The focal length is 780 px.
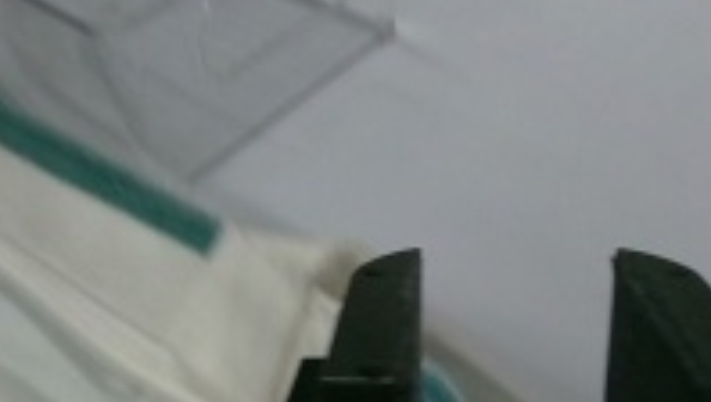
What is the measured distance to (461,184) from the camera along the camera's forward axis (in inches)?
12.12

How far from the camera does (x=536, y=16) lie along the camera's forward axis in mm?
390

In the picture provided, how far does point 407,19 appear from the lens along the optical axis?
393mm

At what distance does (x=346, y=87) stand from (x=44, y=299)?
17.0cm

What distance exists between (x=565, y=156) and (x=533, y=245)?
0.173 feet

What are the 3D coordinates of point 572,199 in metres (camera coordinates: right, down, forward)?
(0.085, -0.001, 0.297)

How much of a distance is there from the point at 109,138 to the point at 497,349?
18.8cm

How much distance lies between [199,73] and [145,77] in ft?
0.075

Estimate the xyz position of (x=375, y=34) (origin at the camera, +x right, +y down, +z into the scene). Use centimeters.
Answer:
(1.1, -7.7, 37.4)

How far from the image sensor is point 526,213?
0.294 metres

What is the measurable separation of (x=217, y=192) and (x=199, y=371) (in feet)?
0.346

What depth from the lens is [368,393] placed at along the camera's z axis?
71mm

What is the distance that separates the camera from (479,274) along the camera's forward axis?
27.4 cm

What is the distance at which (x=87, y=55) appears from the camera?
0.271 meters

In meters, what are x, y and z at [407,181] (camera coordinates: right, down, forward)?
(0.021, -0.007, 0.311)

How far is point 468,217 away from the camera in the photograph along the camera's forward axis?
29.5cm

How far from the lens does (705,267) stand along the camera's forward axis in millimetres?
269
